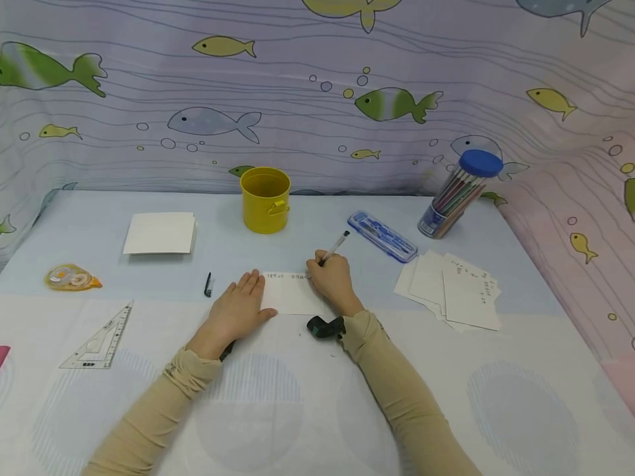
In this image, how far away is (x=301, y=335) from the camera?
0.493 metres

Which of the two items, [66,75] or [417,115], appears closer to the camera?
[66,75]

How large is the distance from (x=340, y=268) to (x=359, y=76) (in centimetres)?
36.4

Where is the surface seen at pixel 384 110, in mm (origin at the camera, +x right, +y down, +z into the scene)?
(124, -267, 591)

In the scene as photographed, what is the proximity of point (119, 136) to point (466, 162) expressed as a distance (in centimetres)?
62.0

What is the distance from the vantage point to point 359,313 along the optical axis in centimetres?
47.7

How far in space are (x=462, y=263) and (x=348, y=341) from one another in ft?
1.031

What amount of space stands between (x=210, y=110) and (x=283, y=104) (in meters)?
0.130

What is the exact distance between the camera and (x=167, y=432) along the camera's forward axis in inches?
13.54

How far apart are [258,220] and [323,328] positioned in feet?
0.816

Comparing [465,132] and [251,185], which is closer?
[251,185]

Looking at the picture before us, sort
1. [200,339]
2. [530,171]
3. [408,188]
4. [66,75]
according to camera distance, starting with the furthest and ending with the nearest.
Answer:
[408,188], [530,171], [66,75], [200,339]

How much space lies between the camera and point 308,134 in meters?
0.622

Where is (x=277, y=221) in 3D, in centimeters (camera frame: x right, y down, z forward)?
(-7.9, -3.6, 60.3)

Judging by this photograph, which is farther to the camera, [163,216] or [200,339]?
[163,216]

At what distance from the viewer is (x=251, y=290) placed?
50.3 cm

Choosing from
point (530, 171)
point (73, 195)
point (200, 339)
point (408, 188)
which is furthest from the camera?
point (408, 188)

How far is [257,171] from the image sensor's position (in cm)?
57.3

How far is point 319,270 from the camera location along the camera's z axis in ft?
1.730

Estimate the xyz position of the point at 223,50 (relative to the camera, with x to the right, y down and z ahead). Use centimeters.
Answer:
(-14.1, -31.0, 45.3)

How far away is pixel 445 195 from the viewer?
60.0cm

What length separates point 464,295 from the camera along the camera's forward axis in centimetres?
58.6

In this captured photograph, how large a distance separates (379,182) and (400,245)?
22.3cm
